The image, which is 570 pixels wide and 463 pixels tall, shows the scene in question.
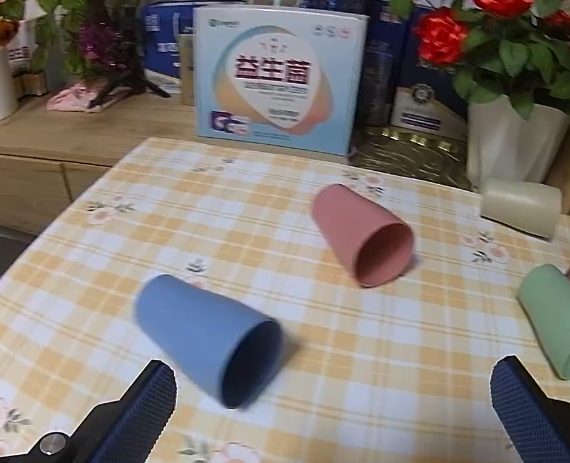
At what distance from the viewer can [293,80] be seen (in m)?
0.579

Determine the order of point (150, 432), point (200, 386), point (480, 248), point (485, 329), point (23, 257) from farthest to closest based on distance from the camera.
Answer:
point (480, 248), point (23, 257), point (485, 329), point (200, 386), point (150, 432)

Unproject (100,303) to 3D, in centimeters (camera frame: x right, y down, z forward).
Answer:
(-17.3, 6.4, 32.9)

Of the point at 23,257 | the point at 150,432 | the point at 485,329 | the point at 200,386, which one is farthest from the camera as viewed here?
the point at 23,257

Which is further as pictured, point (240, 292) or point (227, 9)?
point (227, 9)

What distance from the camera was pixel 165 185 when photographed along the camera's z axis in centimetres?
49.4

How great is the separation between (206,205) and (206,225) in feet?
0.125

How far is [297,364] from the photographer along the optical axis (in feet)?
0.959

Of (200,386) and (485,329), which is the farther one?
(485,329)

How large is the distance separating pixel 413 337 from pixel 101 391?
262mm

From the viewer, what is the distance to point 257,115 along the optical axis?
2.063 ft

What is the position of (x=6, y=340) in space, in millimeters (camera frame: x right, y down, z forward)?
(-261, 95, 284)

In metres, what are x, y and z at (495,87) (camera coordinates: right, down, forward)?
(0.259, -0.186, 0.416)

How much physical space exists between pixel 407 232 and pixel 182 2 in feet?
2.457

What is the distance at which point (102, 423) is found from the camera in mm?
77

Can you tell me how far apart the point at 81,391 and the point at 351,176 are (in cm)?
42.1

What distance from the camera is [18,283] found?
0.340 m

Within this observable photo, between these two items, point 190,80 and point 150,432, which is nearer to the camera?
point 150,432

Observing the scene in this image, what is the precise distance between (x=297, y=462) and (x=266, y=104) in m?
0.528

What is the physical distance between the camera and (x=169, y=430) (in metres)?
0.242

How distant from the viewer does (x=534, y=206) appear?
0.416 meters

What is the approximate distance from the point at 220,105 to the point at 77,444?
62.3cm

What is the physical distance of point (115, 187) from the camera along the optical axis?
19.13 inches
